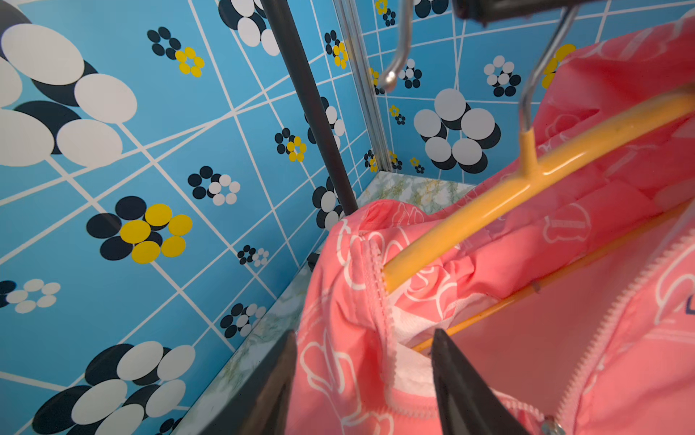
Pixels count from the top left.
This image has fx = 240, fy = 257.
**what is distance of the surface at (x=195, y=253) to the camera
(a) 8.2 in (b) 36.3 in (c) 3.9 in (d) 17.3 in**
d

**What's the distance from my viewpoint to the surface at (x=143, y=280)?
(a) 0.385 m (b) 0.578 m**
a

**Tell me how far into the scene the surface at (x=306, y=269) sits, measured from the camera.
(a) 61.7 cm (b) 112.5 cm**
a

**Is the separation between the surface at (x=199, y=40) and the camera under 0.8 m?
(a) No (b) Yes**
b

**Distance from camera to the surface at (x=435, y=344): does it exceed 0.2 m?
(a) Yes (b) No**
b

